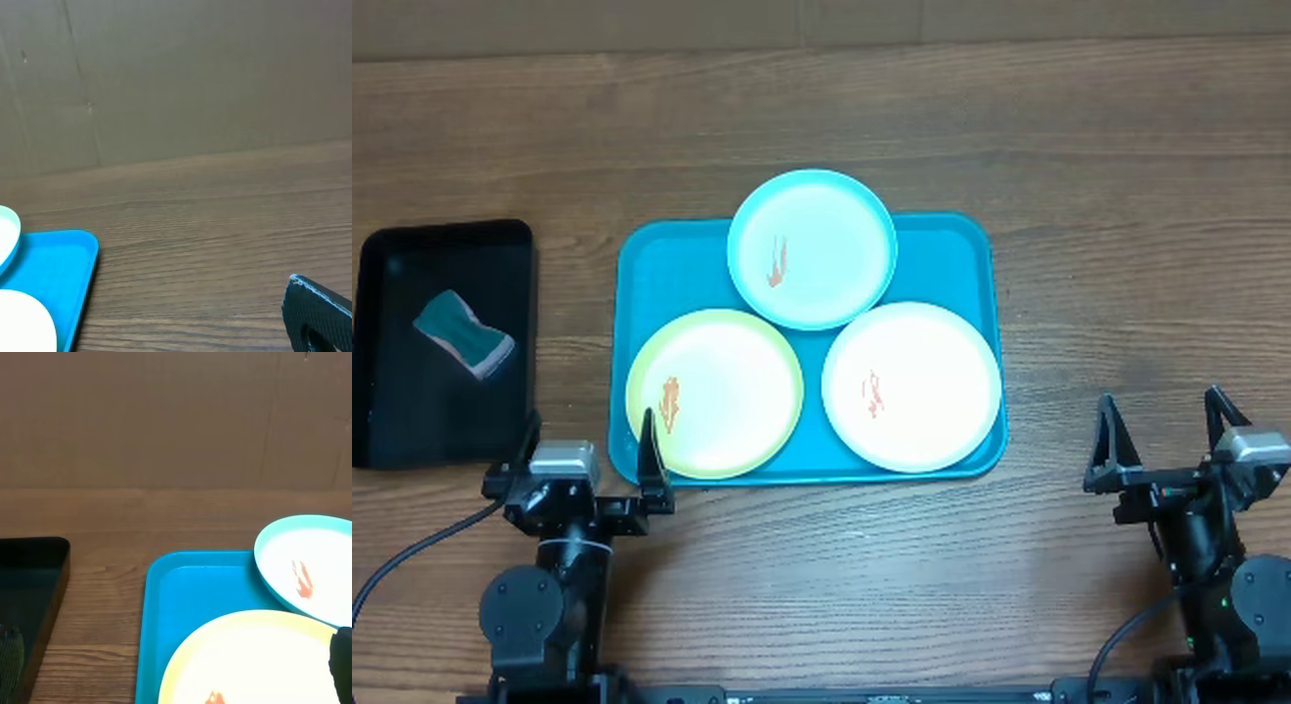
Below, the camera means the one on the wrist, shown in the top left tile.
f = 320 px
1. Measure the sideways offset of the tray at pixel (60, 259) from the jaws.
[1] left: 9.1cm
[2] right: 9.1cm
[1] left: 9.1cm
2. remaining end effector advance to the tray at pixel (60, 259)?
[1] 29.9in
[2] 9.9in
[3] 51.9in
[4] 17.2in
[2] 9.9in
